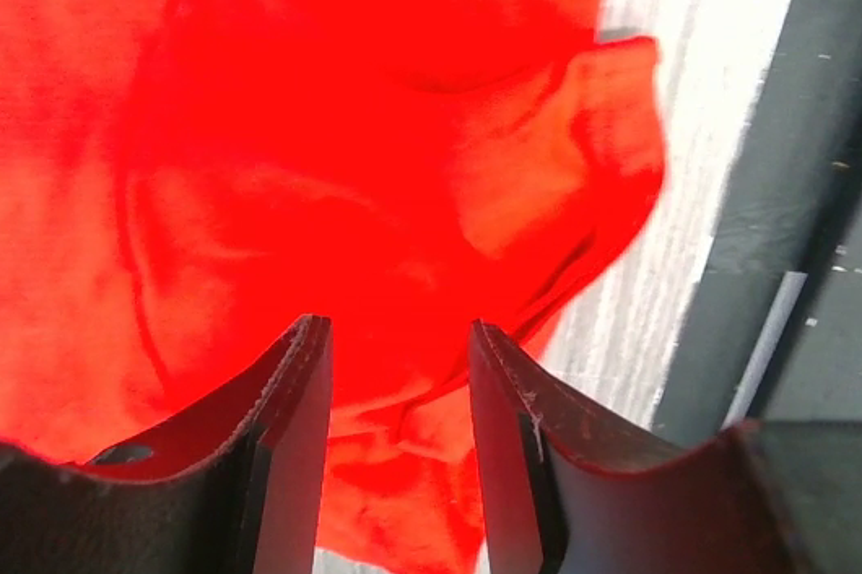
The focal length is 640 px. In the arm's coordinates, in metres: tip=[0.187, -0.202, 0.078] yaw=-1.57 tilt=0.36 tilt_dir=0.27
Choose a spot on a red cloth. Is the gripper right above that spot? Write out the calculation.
Red cloth: pixel (218, 100)
Spot straight below the gripper: (419, 214)
Error right in the picture ~ -0.059 m
Error up in the picture ~ 0.034 m
Picture right, in the arm's axes = (cos(yaw), sin(yaw)) = (cos(-1.57), sin(-1.57)) = (0.001, -1.000)
Picture up, in the arm's axes = (-sin(yaw), cos(yaw)) = (1.000, 0.001)
Move = error right * picture right + error up * picture up = -0.059 * (0.001, -1.000) + 0.034 * (1.000, 0.001) = (0.034, 0.059) m
New position = tip + move = (0.187, -0.202) + (0.034, 0.059) = (0.221, -0.143) m
Length of the move = sqrt(0.034**2 + 0.059**2) = 0.068 m
Lined up (within 0.02 m)? 0.068 >= 0.02, so no
